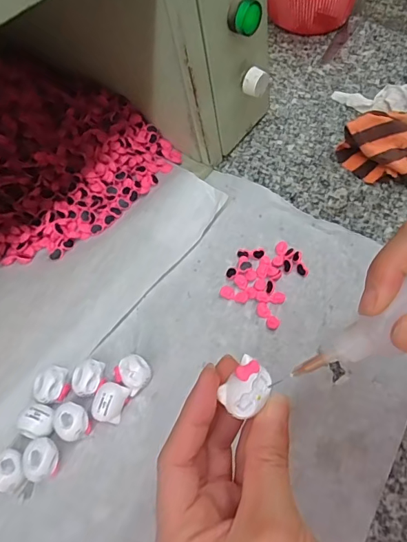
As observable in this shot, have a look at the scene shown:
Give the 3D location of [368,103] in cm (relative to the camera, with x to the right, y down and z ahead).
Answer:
(18.1, -18.6, 44.6)

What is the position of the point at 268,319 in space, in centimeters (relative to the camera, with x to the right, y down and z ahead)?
(5.6, 3.6, 36.6)

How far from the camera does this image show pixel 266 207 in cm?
40.8

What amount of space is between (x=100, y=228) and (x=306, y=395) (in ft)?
0.725

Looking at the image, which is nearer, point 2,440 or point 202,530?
point 202,530

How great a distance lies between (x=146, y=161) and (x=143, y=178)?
1.9 cm

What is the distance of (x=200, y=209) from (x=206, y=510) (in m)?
0.249

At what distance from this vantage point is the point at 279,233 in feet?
1.302

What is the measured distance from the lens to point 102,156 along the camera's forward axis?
419 millimetres

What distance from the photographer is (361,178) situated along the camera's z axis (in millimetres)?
415

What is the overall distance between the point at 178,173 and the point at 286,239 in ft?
0.397

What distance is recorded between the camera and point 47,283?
1.270 ft

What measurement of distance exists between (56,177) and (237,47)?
20.2 cm

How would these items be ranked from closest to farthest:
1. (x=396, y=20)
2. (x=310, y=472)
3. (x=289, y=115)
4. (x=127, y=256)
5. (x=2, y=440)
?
(x=310, y=472)
(x=2, y=440)
(x=127, y=256)
(x=289, y=115)
(x=396, y=20)

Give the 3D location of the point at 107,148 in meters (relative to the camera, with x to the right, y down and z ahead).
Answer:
(-0.087, -0.118, 0.419)

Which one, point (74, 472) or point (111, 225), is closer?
point (74, 472)

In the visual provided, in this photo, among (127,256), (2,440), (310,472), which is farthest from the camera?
(127,256)

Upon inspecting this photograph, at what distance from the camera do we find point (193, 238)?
39.7cm

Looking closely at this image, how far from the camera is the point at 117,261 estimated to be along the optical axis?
391 millimetres

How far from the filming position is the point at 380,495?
302 millimetres

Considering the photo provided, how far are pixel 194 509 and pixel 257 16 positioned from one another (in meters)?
0.331

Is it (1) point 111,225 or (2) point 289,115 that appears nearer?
(1) point 111,225

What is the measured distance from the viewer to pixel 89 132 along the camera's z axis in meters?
0.422
